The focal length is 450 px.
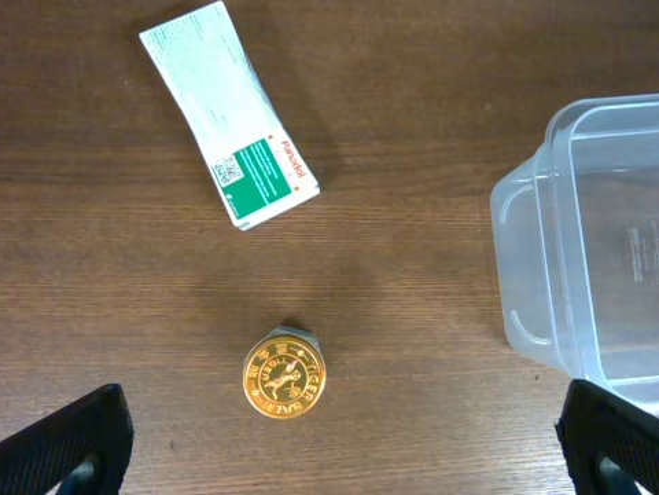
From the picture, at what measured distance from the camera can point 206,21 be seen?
25.3 centimetres

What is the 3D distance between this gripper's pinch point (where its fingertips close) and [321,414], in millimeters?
178

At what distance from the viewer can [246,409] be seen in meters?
0.261

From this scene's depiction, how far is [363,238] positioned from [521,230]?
3.59 inches

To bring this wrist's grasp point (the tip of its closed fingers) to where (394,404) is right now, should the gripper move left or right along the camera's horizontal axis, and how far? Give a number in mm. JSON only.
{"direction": "right", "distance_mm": 35}

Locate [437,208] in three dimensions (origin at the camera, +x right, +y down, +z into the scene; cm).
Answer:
(6.8, -2.5, 27.8)

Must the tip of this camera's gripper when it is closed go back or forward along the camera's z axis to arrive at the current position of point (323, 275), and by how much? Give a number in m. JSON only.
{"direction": "forward", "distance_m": 0.176}

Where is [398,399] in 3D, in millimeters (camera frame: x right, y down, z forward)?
(42, 91, 264)

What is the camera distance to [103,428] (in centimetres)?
8.7

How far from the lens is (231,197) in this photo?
24.5 centimetres

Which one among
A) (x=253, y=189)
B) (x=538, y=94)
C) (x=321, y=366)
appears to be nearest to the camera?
(x=321, y=366)

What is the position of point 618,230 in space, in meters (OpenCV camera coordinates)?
(0.188, -0.011, 0.280)

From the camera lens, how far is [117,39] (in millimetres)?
284

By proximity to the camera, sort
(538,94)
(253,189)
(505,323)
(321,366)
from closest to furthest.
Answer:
(321,366)
(253,189)
(505,323)
(538,94)

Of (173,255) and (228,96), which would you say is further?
(173,255)

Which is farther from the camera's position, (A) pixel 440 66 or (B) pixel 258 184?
(A) pixel 440 66

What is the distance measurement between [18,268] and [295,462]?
0.644 feet

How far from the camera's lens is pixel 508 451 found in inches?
10.34

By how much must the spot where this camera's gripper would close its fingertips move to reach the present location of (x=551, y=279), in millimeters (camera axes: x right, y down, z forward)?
(92, -20, 92)

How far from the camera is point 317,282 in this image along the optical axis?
0.886 ft

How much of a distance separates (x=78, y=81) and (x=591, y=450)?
31.7cm

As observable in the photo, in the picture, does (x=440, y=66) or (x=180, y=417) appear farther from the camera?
(x=440, y=66)

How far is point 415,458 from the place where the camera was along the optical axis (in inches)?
10.25

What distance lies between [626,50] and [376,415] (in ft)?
0.971

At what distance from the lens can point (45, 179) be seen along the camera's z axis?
0.272 m

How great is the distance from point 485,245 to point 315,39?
0.562 feet

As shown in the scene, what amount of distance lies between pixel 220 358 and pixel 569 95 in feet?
0.918
